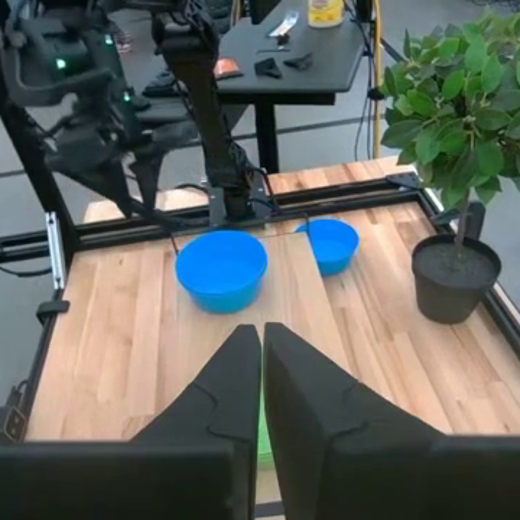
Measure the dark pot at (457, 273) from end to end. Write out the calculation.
Real size ~ 11.1 cm
Edge pixels: (456, 249), (456, 322)
Apparent size = 322 - 249 = 73 px
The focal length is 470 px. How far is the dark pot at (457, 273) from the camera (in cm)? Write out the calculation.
Distance = focal length * real size / apparent size = 470 * 11.1 / 73 = 71.5 cm
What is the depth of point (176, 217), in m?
0.984
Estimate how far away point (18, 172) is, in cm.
305.8
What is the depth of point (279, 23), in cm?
146.2
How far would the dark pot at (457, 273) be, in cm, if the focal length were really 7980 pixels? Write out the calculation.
Distance = focal length * real size / apparent size = 7980 * 11.1 / 73 = 1213.4 cm
